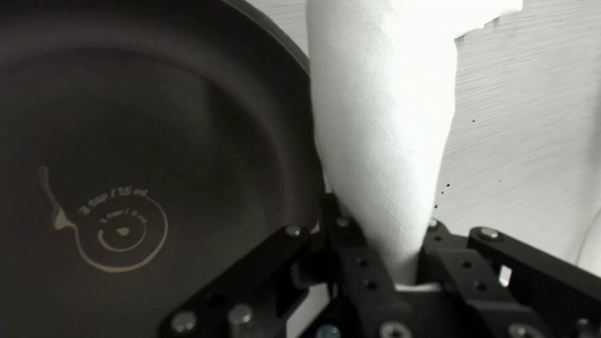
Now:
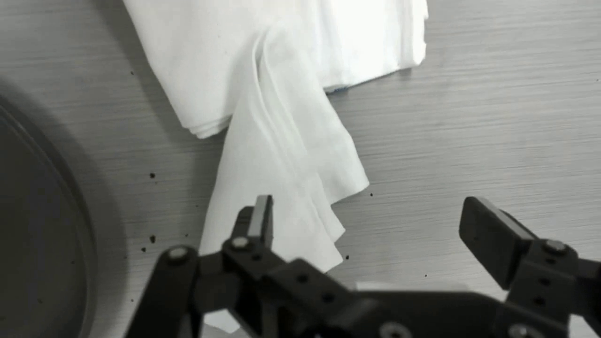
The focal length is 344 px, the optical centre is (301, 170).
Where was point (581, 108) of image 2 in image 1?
[577, 41]
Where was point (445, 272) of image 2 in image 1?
[509, 176]
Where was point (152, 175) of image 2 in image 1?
hidden
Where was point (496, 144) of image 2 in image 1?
[538, 71]
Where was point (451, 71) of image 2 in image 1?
[519, 17]
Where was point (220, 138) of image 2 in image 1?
hidden
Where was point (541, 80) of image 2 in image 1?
[560, 22]
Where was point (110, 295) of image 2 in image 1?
hidden
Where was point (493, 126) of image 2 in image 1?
[537, 58]
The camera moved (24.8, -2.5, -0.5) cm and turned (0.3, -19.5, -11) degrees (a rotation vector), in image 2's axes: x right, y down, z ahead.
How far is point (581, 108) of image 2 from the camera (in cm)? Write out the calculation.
Match in image 1: (577, 41)
Lens distortion: small
Corrected for the turn = (577, 41) rotated by (-0.3, 19.5, 11) degrees = (892, 76)
Disparity in x = 892 - 581 = 311 px
Pixels from centre = 892 - 301 = 591 px
Depth = (focal length * move right - pixels from centre * move ahead) / disparity = (344 * 24.8 - 591 * (-0.5)) / 311 = (8531.2 - (-295.5)) / 311 = 8826.7 / 311 = 28.4 cm
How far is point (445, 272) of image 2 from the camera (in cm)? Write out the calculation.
Match in image 1: (509, 176)
Lens distortion: small
Corrected for the turn = (509, 176) rotated by (-0.3, 19.5, 11) degrees = (712, 247)
Disparity in x = 712 - 445 = 267 px
Pixels from centre = 712 - 301 = 411 px
Depth = (focal length * move right - pixels from centre * move ahead) / disparity = (344 * 24.8 - 411 * (-0.5)) / 267 = (8531.2 - (-205.5)) / 267 = 8736.7 / 267 = 32.7 cm
